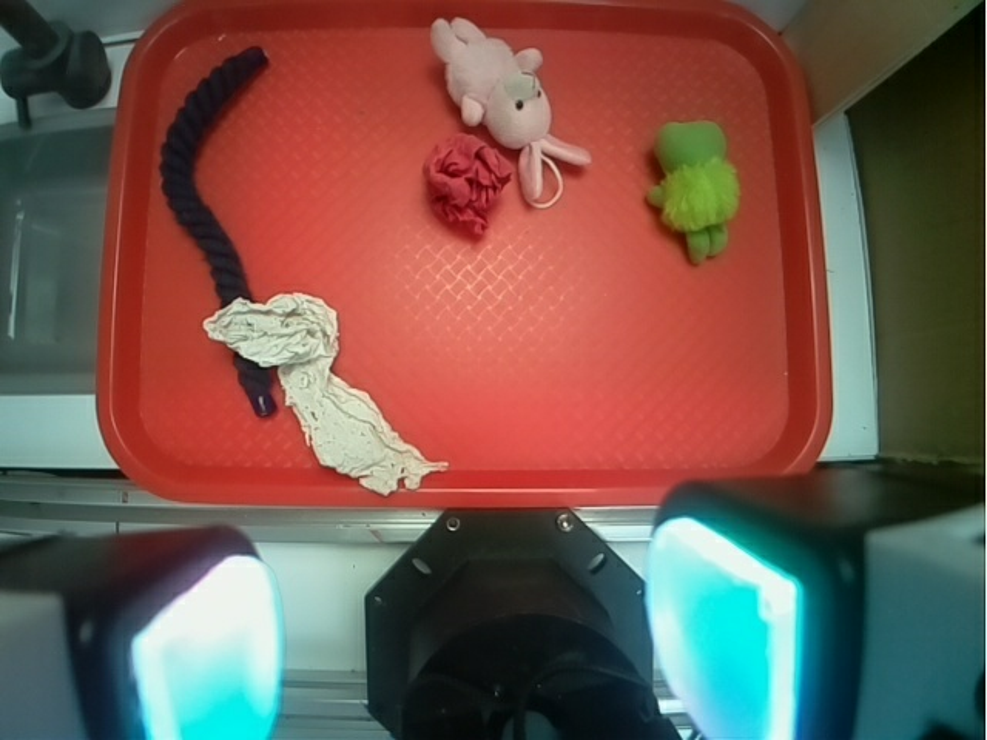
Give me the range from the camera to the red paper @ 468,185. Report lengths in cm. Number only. 25.6
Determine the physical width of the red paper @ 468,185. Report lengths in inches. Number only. 1.7
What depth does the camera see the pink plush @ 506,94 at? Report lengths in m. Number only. 0.266
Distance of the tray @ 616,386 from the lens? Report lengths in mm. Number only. 288
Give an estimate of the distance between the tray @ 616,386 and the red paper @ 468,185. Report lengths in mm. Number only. 136
